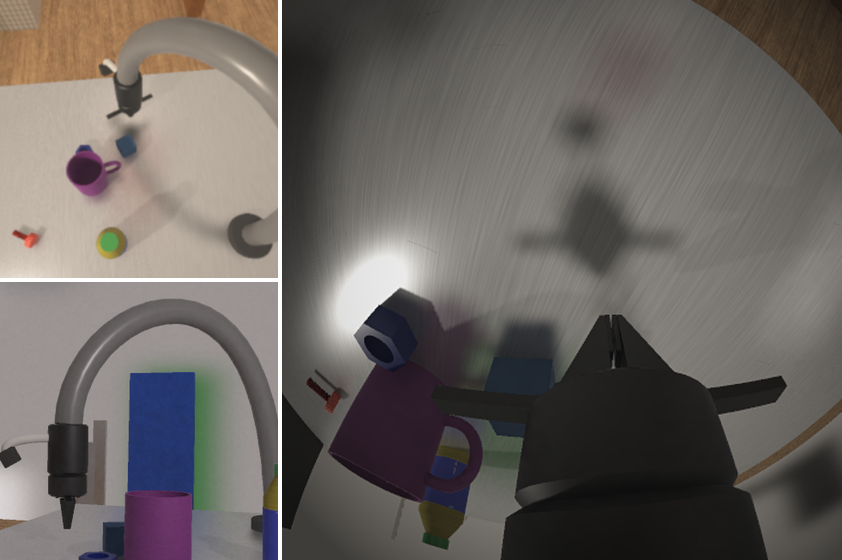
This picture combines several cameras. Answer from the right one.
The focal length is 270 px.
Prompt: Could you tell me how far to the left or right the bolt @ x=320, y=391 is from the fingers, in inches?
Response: 13.2in left

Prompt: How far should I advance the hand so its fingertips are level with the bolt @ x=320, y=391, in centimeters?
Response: 0.6cm

